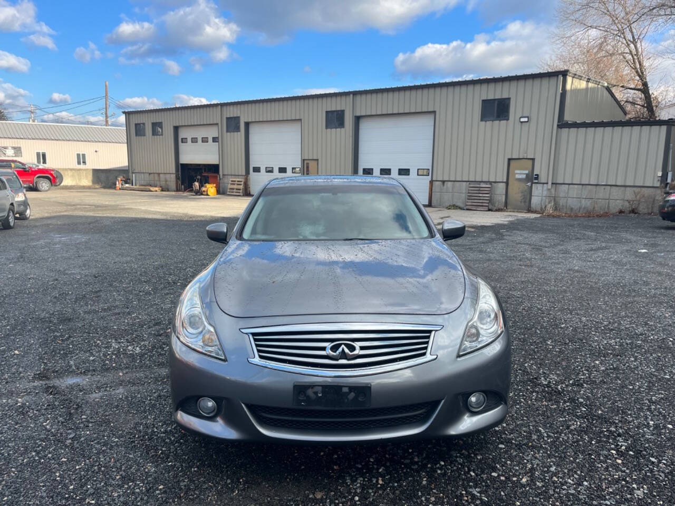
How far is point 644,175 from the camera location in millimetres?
16438

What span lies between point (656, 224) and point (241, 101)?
827 inches

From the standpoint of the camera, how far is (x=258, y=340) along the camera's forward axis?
229cm

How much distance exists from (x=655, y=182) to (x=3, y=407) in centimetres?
1896

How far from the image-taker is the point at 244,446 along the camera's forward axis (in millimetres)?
2691

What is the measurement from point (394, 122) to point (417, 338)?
68.0 ft

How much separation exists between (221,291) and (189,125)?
1152 inches

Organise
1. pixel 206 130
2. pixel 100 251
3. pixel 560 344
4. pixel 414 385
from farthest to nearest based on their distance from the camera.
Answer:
pixel 206 130, pixel 100 251, pixel 560 344, pixel 414 385

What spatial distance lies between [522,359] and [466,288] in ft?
5.15

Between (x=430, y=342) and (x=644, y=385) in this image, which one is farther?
(x=644, y=385)

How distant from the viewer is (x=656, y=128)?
636 inches

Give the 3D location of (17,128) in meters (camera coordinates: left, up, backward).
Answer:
(33.33, 12.98, -49.28)

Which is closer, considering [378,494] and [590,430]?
[378,494]

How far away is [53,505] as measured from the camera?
2191 millimetres

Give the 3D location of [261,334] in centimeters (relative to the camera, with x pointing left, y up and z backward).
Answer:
(37, -40, -229)

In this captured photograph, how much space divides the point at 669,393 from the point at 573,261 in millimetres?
5359

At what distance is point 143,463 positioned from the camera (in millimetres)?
2525

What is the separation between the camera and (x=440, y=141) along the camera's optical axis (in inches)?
805

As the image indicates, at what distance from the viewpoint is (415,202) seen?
13.4 ft

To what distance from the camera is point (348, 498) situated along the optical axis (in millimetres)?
2256

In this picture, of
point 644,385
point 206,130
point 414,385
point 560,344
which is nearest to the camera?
point 414,385

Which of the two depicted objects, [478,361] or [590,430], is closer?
[478,361]

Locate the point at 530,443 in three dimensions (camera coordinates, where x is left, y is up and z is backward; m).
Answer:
(-1.09, -1.08, -2.68)
